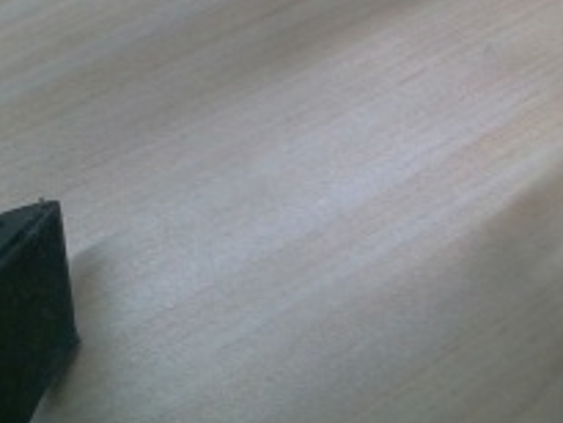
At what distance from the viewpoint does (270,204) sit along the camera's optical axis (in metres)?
0.109

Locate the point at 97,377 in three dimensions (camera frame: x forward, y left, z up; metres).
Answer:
(0.097, 0.030, -0.027)

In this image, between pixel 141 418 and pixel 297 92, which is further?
pixel 297 92

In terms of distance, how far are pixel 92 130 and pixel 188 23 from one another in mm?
30

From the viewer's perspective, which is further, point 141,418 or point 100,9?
point 100,9

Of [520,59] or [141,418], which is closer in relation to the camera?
[141,418]

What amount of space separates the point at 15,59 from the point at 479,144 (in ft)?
0.305

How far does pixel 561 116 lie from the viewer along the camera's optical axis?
4.72 inches

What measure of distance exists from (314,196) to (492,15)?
59 millimetres

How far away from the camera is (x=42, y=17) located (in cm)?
12.0

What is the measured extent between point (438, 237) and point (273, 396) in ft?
0.134

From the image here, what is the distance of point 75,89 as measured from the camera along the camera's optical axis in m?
0.114

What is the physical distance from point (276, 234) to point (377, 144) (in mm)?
27

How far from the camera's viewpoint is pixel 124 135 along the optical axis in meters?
0.112

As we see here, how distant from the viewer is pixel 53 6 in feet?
0.396

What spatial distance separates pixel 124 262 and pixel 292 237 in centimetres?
3.0

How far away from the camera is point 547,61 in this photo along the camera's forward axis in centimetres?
12.4

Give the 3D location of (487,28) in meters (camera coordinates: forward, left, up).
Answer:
(0.126, -0.044, 0.039)

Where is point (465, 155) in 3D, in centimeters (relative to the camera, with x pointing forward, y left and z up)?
(11.5, -3.5, 1.1)

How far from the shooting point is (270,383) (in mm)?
98

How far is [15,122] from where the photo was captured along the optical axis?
0.365ft
